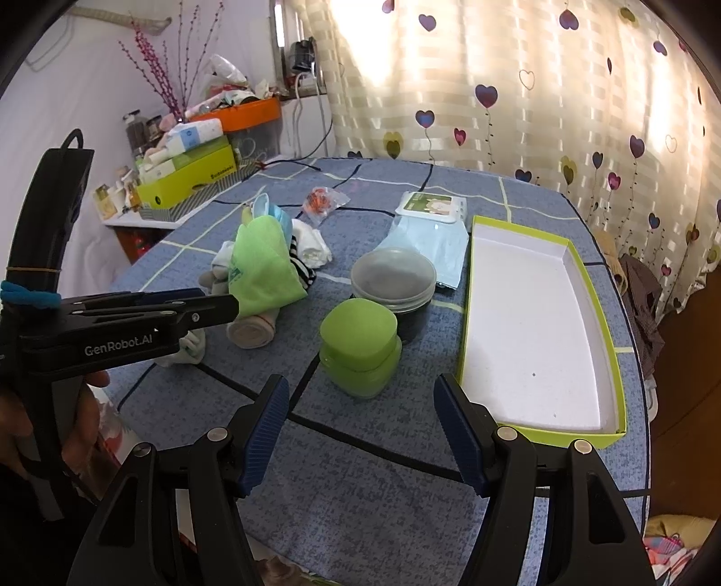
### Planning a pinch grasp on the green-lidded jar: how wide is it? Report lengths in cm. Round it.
around 6 centimeters

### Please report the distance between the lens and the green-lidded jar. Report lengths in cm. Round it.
around 17 centimeters

